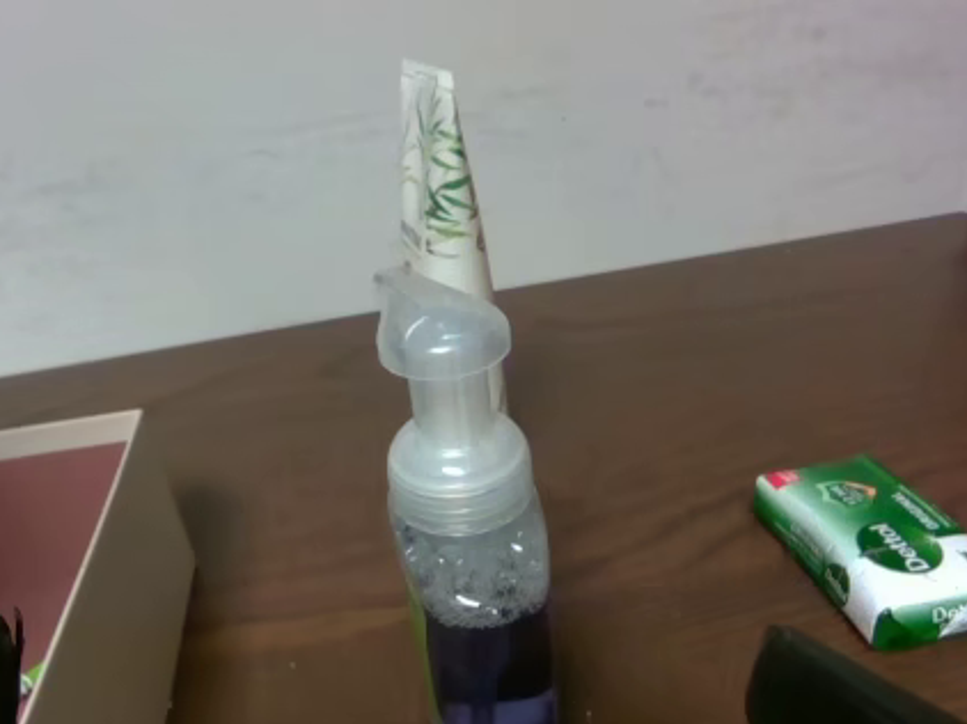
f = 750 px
Looking at the image, is the bottle at pixel (x=461, y=482) situated on the gripper's left or right? -> right
Fingertips: closer than 7 inches to the box at pixel (x=8, y=518)? True or false? -> false
How far off is the green packet from the hand's fingertips, in inches? Digits only. -> 10.6
